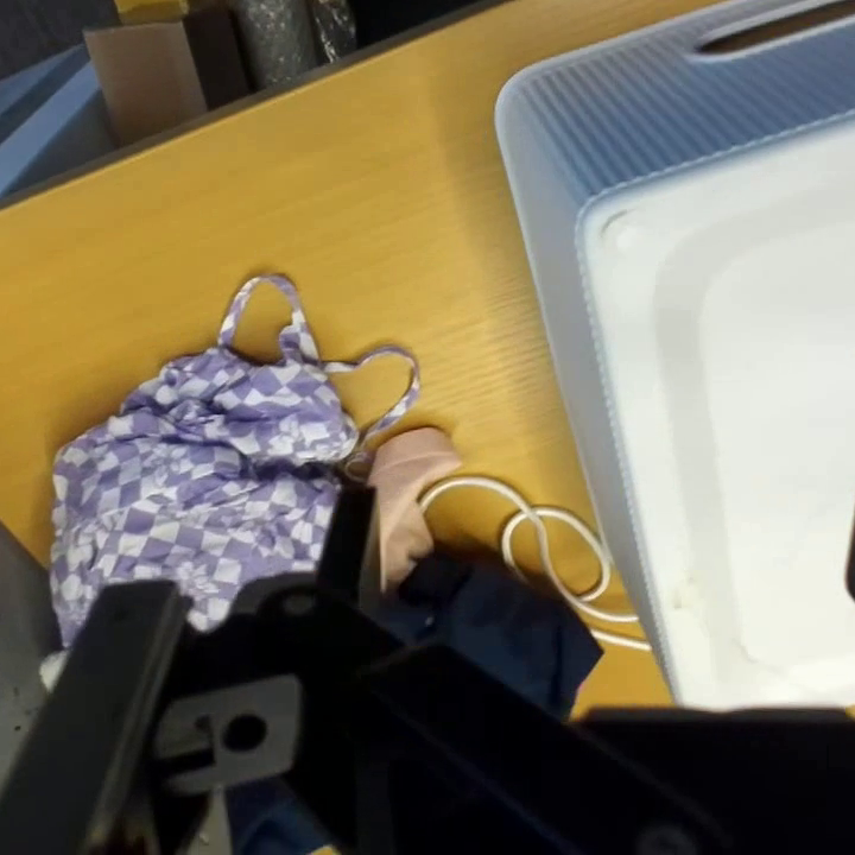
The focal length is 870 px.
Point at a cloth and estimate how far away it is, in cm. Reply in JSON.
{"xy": [194, 482], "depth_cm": 47.7}
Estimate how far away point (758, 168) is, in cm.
32.2
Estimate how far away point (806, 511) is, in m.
0.428
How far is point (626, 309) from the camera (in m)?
0.347
